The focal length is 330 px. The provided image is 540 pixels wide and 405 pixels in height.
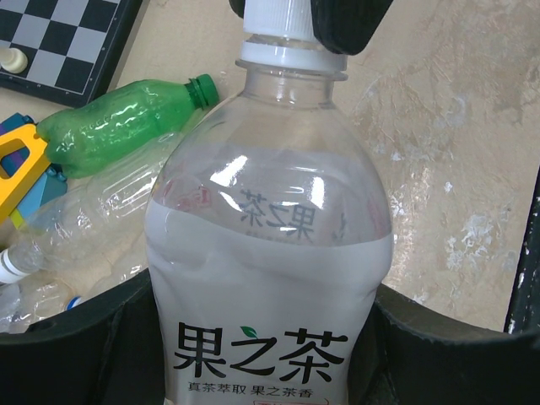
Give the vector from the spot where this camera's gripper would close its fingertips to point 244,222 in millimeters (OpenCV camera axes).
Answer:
(1, -20, -68)

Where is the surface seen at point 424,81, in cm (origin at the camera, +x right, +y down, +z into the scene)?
(14.4, -11.9, 31.5)

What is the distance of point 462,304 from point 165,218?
0.938 ft

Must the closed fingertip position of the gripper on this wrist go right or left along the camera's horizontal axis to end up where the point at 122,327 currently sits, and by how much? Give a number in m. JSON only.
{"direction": "left", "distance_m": 0.030}

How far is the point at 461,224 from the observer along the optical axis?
29.1 cm

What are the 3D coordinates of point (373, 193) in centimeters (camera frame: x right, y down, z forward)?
(2.7, -0.3, 9.0)

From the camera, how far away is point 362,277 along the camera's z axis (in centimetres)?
8.0

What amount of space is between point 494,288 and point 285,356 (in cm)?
26.7

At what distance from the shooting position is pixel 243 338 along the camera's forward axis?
0.089m

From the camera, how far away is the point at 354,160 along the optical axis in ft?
0.301

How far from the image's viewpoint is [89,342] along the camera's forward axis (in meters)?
0.067

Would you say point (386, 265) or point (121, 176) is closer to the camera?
point (386, 265)

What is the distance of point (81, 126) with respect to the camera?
284 millimetres

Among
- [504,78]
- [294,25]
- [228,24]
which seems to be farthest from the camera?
[228,24]

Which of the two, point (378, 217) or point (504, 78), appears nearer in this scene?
point (378, 217)

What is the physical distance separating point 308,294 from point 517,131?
0.317 metres

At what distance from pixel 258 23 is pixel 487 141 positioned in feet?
0.971

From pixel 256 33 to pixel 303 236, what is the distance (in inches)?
2.05

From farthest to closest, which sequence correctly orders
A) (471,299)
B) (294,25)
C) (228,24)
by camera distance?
(228,24)
(471,299)
(294,25)

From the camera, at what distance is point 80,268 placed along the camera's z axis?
32.2 cm

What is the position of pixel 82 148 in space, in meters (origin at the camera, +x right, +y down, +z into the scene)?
(-0.170, -0.050, 0.287)

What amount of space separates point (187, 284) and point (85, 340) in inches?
1.04

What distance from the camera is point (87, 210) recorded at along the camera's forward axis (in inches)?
10.96

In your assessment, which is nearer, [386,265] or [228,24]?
[386,265]

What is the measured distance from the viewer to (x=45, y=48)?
13.72 inches

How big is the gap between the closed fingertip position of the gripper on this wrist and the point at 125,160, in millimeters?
203

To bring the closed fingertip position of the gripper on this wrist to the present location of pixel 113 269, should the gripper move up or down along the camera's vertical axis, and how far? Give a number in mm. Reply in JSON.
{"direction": "down", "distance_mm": 30}
